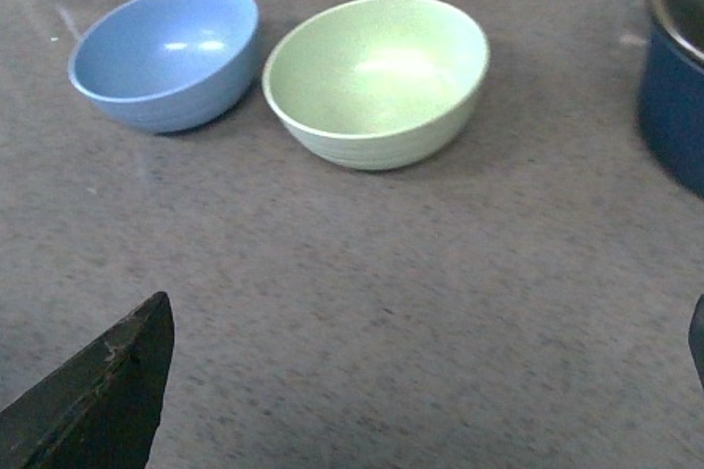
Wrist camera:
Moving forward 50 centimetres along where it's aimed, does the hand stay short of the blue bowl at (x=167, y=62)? no
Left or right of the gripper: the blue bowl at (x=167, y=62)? left
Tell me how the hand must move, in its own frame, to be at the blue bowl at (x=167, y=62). left: 16 centimetres, down: 10 centimetres, forward: 38 centimetres
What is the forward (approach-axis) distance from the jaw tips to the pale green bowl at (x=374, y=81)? 32 centimetres
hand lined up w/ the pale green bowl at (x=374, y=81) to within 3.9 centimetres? no
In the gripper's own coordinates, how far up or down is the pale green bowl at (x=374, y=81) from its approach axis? down: 9 centimetres
